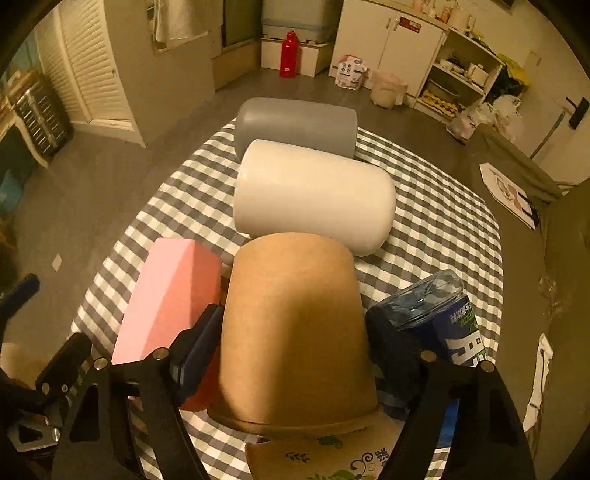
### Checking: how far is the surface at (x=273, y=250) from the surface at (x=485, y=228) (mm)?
278 mm

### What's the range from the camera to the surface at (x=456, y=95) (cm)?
112.5 cm

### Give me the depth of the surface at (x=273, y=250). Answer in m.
0.100 m

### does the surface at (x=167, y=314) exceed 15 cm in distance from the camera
No

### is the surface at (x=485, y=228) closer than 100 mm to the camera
No

